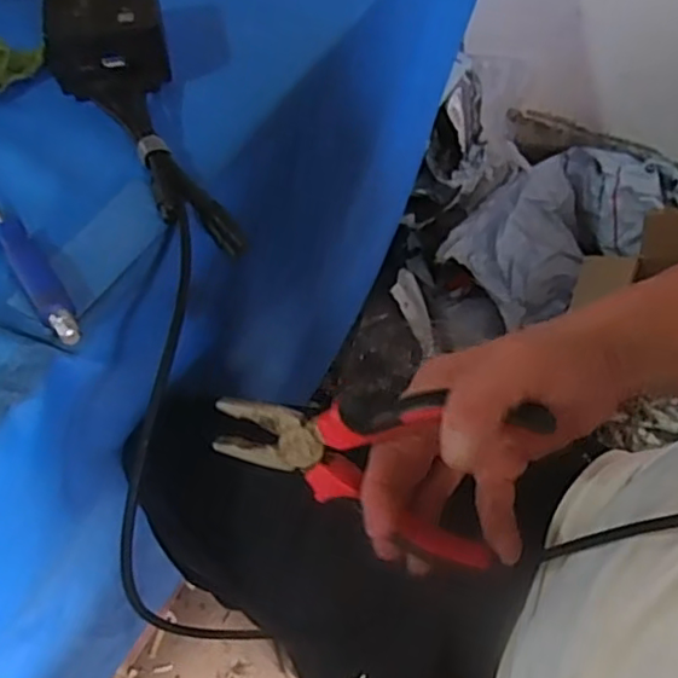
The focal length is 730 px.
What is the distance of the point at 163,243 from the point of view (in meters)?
0.421

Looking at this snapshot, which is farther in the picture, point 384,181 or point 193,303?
point 384,181

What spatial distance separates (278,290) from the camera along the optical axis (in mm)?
664

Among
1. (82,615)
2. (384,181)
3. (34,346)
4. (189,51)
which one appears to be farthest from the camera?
(384,181)

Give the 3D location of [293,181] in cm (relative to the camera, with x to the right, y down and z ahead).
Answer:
(-3.7, -12.7, 59.6)

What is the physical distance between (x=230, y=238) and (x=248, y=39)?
20.5 cm

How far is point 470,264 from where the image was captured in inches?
40.37

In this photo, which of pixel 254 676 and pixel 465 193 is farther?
pixel 465 193

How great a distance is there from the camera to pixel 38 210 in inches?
16.86

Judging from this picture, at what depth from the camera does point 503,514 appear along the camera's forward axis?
1.181ft

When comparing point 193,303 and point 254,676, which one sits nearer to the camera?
point 193,303

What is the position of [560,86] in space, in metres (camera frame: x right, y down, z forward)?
(0.287, -0.327, 0.968)

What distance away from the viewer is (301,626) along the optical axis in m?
0.564

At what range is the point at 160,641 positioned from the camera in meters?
0.884

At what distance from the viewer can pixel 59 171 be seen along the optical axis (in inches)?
17.84

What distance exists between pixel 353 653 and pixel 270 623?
0.070 m

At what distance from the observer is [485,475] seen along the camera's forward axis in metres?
0.362

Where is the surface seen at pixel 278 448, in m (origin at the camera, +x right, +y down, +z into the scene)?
(-0.030, 0.054, 0.354)

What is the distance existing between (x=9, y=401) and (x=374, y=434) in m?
0.183

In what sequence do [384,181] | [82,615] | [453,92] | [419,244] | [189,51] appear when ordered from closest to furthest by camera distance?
[189,51]
[82,615]
[384,181]
[453,92]
[419,244]

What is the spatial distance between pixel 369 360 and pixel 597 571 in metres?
0.743

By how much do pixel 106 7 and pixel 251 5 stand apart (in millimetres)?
131

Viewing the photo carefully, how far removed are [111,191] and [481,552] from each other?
301 mm
